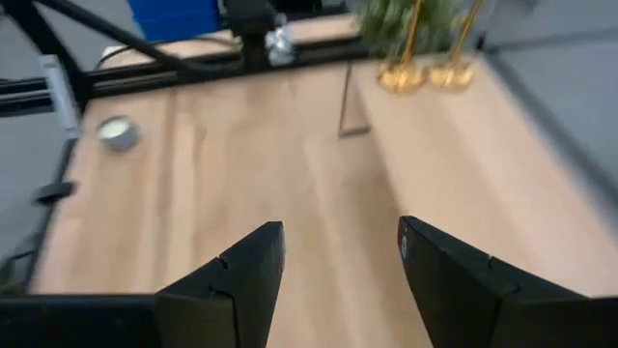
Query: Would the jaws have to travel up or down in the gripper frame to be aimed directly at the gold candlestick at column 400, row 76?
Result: It's up in the gripper's frame.
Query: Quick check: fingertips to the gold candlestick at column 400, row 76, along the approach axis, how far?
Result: That'd be 360 millimetres.
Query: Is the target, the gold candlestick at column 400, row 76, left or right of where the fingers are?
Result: That's right.
